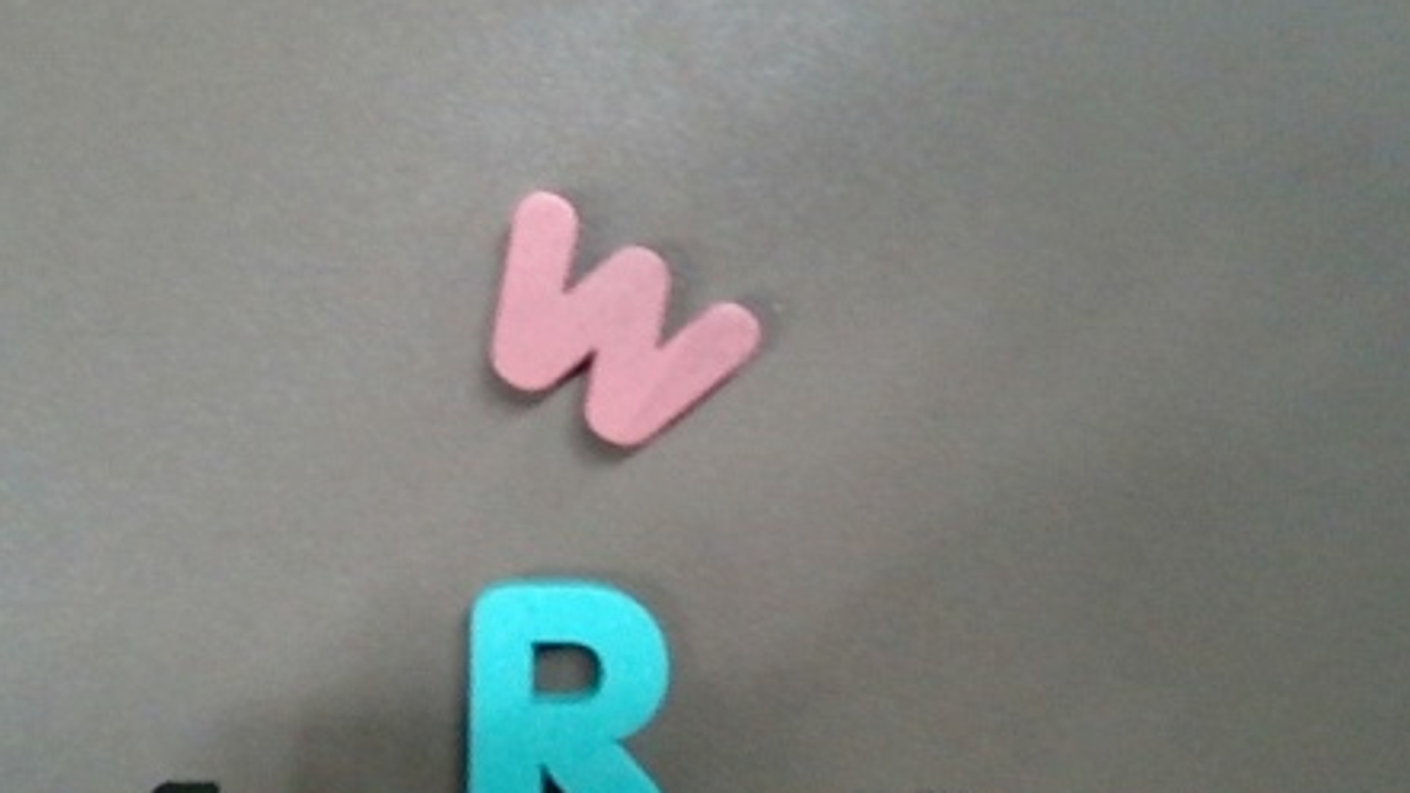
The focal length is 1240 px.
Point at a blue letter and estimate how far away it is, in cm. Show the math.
Pixel: (532, 737)
Endpoints: (468, 716), (653, 716)
Size in the image = 653 - 468 = 185 px
Real size: about 2.4 cm
Depth = focal length * real size / size in the image = 1240 * 2.4 / 185 = 16.1 cm
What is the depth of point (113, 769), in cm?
15.9
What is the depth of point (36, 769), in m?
0.158
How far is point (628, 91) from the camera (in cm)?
16.8
